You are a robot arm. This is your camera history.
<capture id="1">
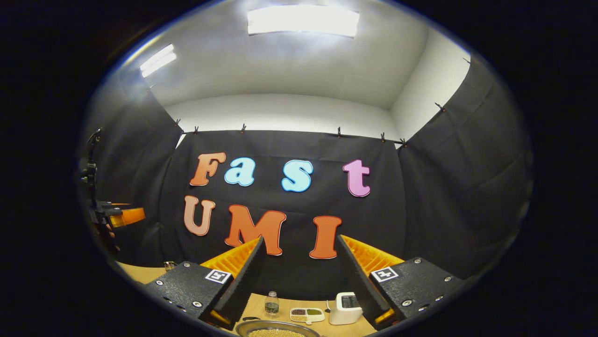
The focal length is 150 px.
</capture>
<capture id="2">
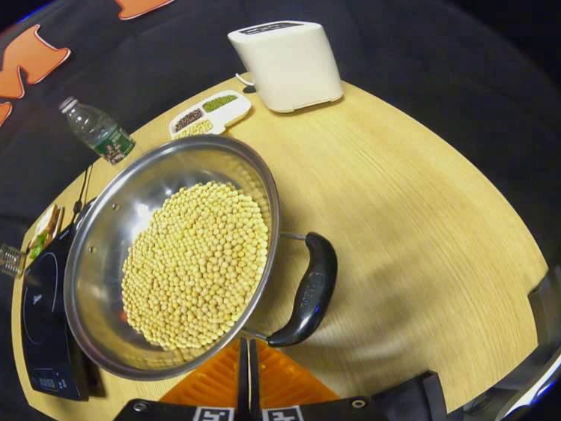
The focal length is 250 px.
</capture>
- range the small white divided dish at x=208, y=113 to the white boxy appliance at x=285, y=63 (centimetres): 21
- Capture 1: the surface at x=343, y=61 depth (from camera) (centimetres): 124
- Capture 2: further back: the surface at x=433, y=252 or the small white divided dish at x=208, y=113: small white divided dish at x=208, y=113
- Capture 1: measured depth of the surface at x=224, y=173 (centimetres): 84
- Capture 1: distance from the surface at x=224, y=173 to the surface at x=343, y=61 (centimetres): 183
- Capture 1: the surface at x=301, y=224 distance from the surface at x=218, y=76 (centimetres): 229
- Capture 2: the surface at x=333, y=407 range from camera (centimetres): 5
